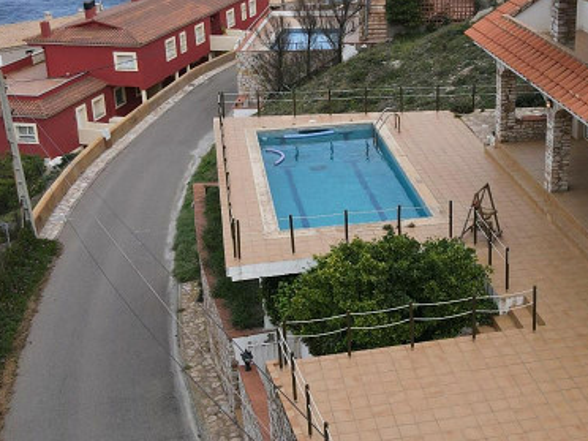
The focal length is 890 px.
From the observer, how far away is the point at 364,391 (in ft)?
44.8

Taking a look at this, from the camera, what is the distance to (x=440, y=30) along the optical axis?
4257 centimetres

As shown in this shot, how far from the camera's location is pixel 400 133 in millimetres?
25474

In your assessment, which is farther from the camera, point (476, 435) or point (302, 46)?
point (302, 46)

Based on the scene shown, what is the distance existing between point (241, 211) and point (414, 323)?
23.7ft

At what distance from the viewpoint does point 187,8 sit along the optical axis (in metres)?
56.2

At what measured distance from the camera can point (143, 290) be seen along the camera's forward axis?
25702 millimetres

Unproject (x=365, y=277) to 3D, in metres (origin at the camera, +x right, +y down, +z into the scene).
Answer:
(1.26, 0.98, 15.42)

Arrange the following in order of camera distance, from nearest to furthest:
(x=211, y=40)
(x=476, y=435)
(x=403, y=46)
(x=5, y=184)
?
(x=476, y=435)
(x=5, y=184)
(x=403, y=46)
(x=211, y=40)

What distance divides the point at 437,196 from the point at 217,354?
6.31 metres

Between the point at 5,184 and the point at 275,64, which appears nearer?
the point at 5,184

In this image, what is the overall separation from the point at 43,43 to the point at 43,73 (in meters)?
3.46

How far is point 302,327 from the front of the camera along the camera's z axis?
15.4 metres

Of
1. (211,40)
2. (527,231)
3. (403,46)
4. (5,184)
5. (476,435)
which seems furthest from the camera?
(211,40)

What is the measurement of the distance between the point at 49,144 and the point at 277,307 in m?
29.5

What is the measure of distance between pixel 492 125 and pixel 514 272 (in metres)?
9.45

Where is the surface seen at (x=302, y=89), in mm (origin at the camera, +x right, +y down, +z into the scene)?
(415, -5999, 40401)

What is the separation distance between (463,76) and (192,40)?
2564 cm

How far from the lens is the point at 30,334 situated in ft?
77.6

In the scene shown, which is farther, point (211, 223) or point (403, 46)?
point (403, 46)

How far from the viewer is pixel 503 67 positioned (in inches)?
893

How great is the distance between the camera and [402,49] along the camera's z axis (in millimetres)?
41436

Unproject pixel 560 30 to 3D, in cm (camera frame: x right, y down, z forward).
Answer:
(584, -416, 1888)
